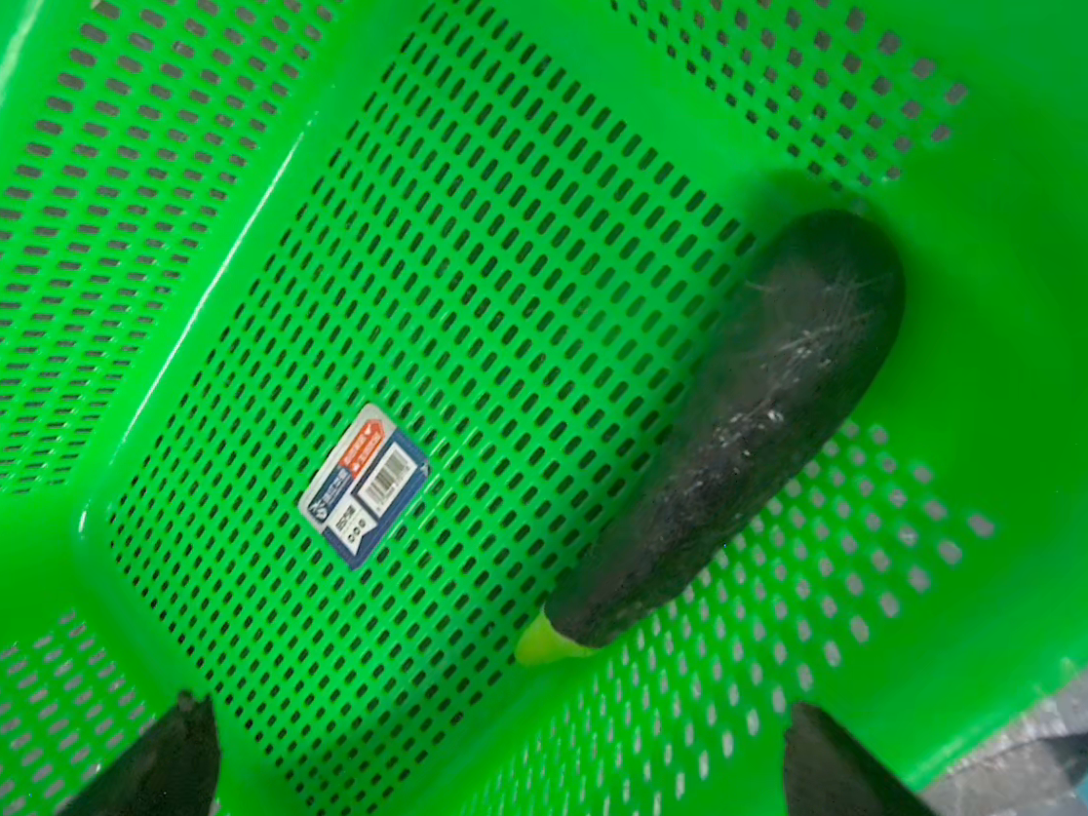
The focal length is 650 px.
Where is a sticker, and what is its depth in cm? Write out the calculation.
Position in the image: (375, 472)
Opposite edges: (325, 538), (403, 433)
Size in the image = √((403 − 325)² + (538 − 433)²) = 131 px
True size ≈ 5.2 cm
Depth = focal length × true size / size in the image = 650 × 5.2 / 131 = 25.8 cm
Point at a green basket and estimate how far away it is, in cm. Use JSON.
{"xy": [414, 65], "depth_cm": 22.8}
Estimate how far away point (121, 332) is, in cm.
25.2
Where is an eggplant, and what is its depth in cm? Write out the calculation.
Position in the image: (791, 363)
Opposite edges: (594, 649), (876, 226)
Size in the image = √((876 − 594)² + (649 − 226)²) = 508 px
True size ≈ 13.7 cm
Depth = focal length × true size / size in the image = 650 × 13.7 / 508 = 17.5 cm
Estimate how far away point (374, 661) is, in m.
0.253
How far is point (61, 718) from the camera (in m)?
0.261
